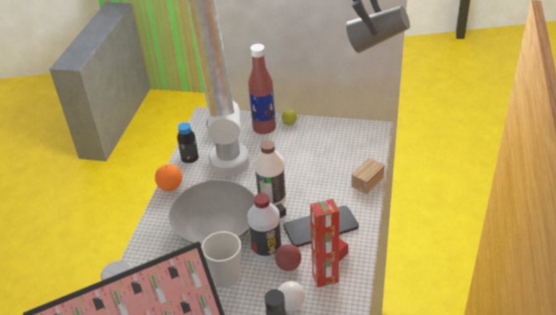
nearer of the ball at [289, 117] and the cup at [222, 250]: The cup.
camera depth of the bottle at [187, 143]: 1.52 metres.
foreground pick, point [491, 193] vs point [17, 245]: Point [491, 193].
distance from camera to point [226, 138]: 1.45 metres.
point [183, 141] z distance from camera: 1.52 metres.
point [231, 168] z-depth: 1.49 metres.
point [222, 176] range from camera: 1.51 metres.
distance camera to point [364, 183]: 1.43 metres.
